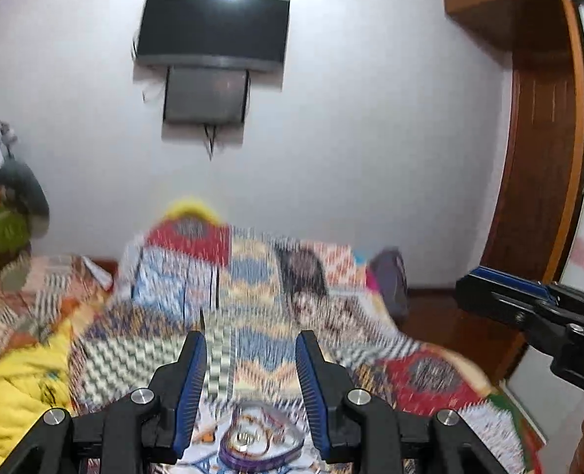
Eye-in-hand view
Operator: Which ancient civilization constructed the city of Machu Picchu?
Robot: The Inca civilization
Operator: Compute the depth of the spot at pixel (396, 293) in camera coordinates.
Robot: 1.67 m
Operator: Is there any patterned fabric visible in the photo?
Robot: Yes, patterned fabric is visible in the photo.
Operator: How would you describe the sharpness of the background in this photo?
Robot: The background appears soft and somewhat blurred.
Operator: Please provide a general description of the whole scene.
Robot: The photo shows an indoor room with a surface covered in colorful patchwork fabric, on which a small container of assorted items rests. A dark screen is mounted on the pale wall behind it, and brown woodwork stands to the right. Black gripper parts are visible in the foreground.
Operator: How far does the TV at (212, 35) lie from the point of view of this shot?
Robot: 1.20 m
